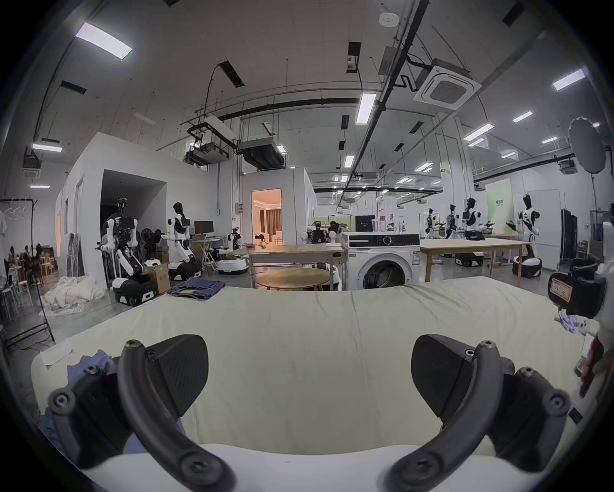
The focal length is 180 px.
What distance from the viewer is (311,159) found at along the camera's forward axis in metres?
8.16

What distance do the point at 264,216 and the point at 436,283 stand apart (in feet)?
21.92

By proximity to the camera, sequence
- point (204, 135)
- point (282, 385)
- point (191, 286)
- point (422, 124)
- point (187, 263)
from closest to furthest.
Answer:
point (282, 385) → point (191, 286) → point (187, 263) → point (204, 135) → point (422, 124)

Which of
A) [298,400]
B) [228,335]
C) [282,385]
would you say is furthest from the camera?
[228,335]

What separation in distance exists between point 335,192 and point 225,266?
608.4cm

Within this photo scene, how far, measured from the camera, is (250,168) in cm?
638.5

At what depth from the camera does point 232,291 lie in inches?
36.39

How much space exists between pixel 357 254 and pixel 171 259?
467.1 cm

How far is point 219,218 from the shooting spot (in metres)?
5.66

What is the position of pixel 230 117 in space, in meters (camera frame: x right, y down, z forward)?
(-1.790, -3.027, 3.326)

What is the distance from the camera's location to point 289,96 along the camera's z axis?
13.786 feet

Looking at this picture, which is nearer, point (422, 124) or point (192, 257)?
point (192, 257)

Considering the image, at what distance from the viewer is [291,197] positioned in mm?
6215

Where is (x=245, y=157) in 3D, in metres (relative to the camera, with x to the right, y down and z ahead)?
(-1.877, -2.709, 4.949)

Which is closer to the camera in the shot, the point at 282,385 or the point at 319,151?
the point at 282,385

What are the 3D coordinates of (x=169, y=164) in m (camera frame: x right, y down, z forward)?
(-3.732, -2.215, 3.672)

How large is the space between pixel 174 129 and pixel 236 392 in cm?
711.4

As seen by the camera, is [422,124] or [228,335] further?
[422,124]

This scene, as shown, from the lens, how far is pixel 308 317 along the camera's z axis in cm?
63.5

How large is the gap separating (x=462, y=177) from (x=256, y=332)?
752.4cm

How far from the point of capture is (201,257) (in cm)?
403.6

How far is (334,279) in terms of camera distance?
1698 millimetres

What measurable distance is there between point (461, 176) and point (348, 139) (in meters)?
5.16
